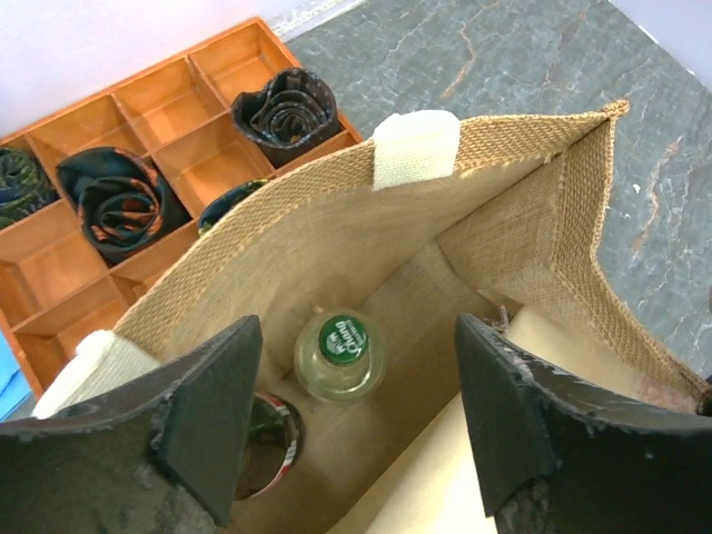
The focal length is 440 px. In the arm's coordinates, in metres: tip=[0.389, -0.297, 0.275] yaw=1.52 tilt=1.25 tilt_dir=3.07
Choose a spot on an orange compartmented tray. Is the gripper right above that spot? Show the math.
Orange compartmented tray: at (167, 122)
Going straight down, the gripper lands at: (349, 361)
Gap right in the image ≈ -0.189 m
Gap up in the image ≈ 0.269 m
Image right, in the arm's axes = (cos(yaw), sin(yaw)) = (cos(1.52), sin(1.52)) = (0.051, 0.999)
Image up, in the arm's axes = (-sin(yaw), cos(yaw)) = (-0.999, 0.051)
Move = gap right × image right + gap up × image up = -0.189 × (0.051, 0.999) + 0.269 × (-0.999, 0.051) = (-0.278, -0.175) m
Target = tip + move = (0.389, -0.297) + (-0.278, -0.175) = (0.111, -0.472) m
Length of the move = √((-0.278)² + (-0.175)²) = 0.328 m
Lined up (within 0.02 m)? 0.328 ≥ 0.02, so no
